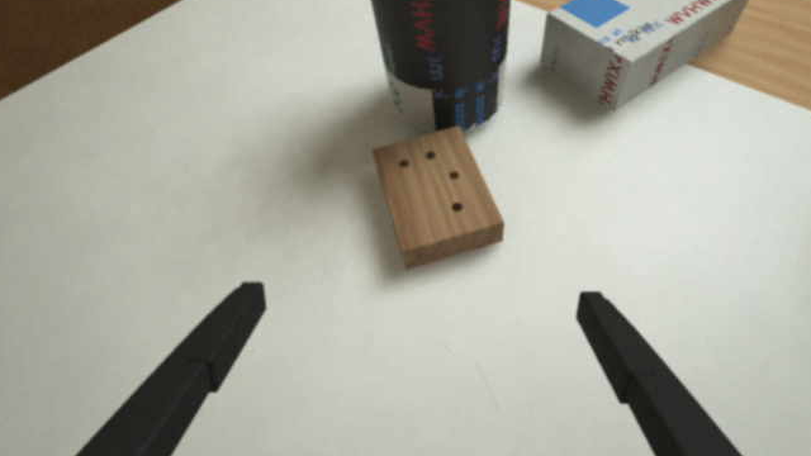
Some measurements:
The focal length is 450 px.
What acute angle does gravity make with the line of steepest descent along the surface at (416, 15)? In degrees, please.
0
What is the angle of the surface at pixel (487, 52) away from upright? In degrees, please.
0
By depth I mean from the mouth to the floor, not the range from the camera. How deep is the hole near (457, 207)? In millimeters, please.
7
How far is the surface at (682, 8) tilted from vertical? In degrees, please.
90
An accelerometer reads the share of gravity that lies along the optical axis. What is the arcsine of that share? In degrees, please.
58
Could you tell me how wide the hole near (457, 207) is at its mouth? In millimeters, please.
6
